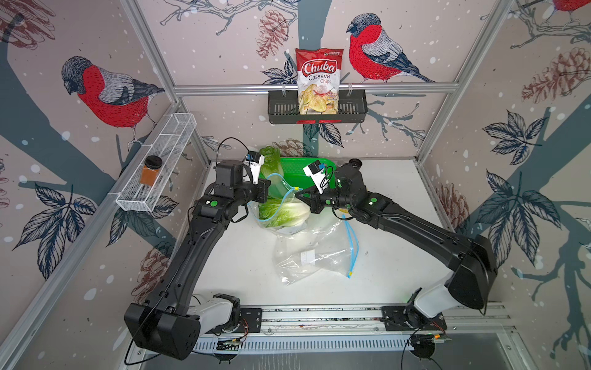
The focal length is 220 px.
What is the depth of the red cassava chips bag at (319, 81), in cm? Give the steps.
Real size: about 24.9 cm
Edge pixels: (319, 48), (319, 114)
Size in the image = 114 - 48 = 66 px
Distance = focal length * real size / size in the image = 220 * 24.9 / 66 = 83.0 cm
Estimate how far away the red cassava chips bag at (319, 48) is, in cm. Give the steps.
Real size: about 18.4 cm
Edge pixels: (295, 48), (343, 49)
Size in the image = sqrt((343 - 295)^2 + (49 - 48)^2) = 48 px
Distance = focal length * real size / size in the image = 220 * 18.4 / 48 = 84.3 cm
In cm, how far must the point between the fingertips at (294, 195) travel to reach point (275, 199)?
7.9
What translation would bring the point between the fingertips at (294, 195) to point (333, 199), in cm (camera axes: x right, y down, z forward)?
11.4, 0.5, -8.9
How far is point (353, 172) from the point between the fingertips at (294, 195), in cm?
22.7
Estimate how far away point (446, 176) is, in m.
1.117
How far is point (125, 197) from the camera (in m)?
0.668
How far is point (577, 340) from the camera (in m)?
0.569
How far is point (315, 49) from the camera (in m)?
0.866
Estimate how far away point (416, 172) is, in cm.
119.2
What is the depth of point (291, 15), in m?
0.784
